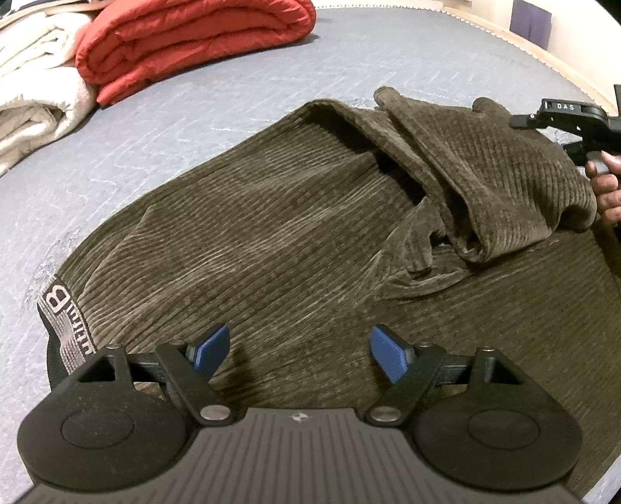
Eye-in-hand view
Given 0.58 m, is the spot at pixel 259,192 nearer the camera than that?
Yes
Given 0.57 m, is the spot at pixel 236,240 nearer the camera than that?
Yes
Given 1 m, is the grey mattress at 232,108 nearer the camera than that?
Yes
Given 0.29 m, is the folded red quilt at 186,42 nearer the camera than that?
No
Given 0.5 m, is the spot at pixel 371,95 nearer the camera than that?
Yes
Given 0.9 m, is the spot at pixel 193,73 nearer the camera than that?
Yes
